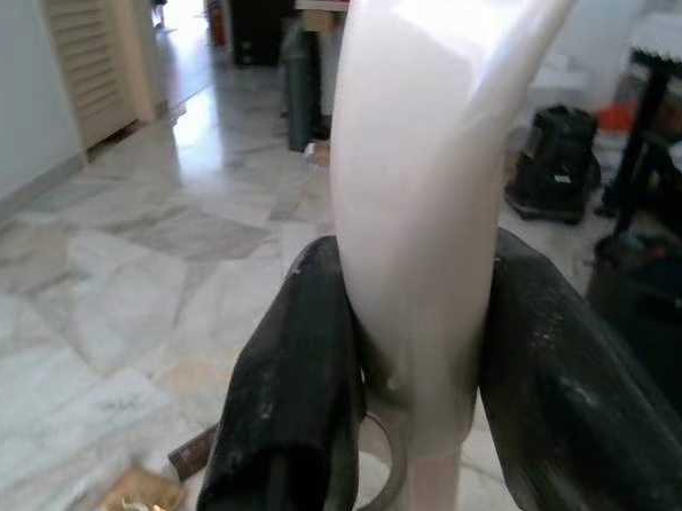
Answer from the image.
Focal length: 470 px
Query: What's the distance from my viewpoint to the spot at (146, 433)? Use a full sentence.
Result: The spot at (146, 433) appears at a camera distance of 1000 mm.
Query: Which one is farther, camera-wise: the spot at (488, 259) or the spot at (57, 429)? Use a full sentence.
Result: Comparing how far the spot at (488, 259) and the spot at (57, 429) are from the camera, the farther is the spot at (57, 429).
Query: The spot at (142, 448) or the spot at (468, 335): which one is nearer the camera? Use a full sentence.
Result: In this photo, of the spot at (142, 448) and the spot at (468, 335), the one closer to the camera is the spot at (468, 335).
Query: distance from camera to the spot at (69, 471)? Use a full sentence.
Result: By my estimate, the spot at (69, 471) is 926 mm from the camera.
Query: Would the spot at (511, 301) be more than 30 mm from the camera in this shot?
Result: Yes.
